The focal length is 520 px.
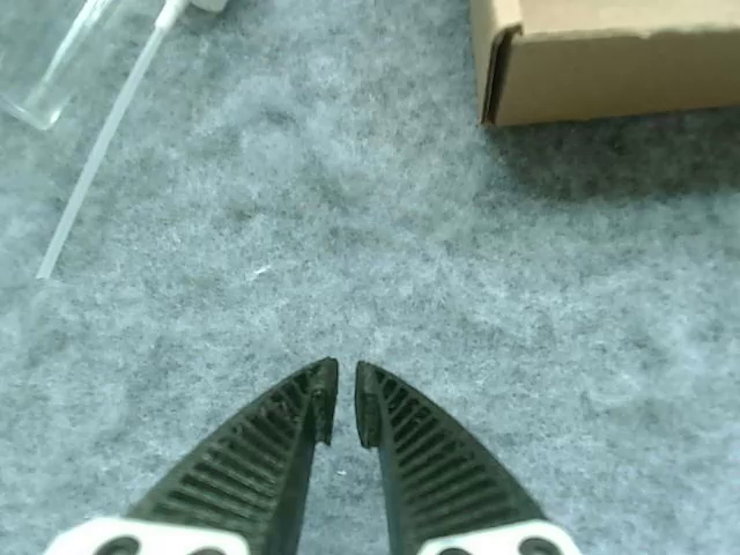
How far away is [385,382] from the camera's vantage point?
0.379ft

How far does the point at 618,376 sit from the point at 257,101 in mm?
128

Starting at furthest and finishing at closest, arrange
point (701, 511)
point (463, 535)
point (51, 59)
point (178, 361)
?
1. point (51, 59)
2. point (178, 361)
3. point (701, 511)
4. point (463, 535)

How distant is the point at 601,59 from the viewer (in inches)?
4.52

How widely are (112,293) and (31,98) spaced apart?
0.239 feet

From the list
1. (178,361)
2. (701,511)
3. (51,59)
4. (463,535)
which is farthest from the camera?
(51,59)

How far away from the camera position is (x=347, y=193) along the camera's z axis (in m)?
0.150

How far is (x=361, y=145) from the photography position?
0.499 ft

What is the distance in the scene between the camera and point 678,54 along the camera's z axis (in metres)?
0.114

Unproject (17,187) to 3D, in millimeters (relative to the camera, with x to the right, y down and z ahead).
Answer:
(-114, -28, 162)

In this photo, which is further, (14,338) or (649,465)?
(14,338)

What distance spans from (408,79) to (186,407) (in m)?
0.113

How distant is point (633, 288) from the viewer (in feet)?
0.447

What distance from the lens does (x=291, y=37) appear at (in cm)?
16.1

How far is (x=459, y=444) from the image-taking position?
3.78 inches

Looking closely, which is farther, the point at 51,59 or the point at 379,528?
the point at 51,59

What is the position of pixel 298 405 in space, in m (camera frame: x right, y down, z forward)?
(-0.017, 0.026, 0.107)

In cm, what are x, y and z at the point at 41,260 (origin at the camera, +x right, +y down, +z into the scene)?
(-10.2, -0.5, 15.6)

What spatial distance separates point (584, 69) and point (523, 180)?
0.110 ft

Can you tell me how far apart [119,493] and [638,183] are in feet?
0.534

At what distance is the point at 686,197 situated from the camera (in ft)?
0.457

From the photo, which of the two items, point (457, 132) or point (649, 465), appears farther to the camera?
point (457, 132)
